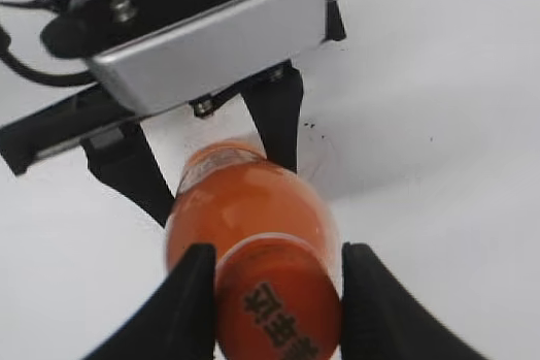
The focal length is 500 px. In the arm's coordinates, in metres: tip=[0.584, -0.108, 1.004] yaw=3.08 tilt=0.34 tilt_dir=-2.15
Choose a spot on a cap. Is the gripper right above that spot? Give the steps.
Cap: pixel (281, 317)
Going straight down, the gripper lands at: (280, 286)
Error right in the image ≈ -0.003 m
Error up in the image ≈ -0.001 m
Image right, in the arm's axes = (cos(yaw), sin(yaw)) = (cos(3.08), sin(3.08)) = (-0.998, 0.062)
Image up, in the arm's axes = (-sin(yaw), cos(yaw)) = (-0.062, -0.998)
Move = error right × image right + error up × image up = -0.003 × (-0.998, 0.062) + (-0.001) × (-0.062, -0.998) = (0.003, 0.001) m
New position = tip + move = (0.584, -0.108) + (0.003, 0.001) = (0.587, -0.107) m
Distance to move = √(0.003² + 0.001²) = 0.003 m
Lined up (within 0.02 m)? 0.003 < 0.02, so yes
